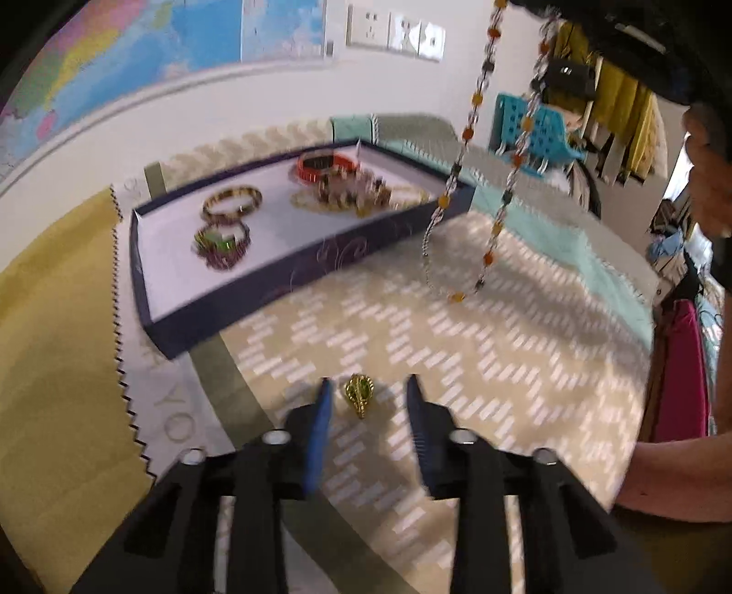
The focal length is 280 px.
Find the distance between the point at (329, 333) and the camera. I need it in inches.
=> Its depth is about 6.2 in.
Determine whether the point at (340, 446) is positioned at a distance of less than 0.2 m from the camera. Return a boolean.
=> True
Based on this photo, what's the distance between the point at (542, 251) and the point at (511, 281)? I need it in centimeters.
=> Just about 8.2 cm.
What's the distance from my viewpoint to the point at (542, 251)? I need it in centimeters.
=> I'd estimate 24.0 cm.
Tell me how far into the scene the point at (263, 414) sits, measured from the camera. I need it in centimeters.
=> Approximately 12.4 cm.
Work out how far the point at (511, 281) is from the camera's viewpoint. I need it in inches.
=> 8.0 in or so.
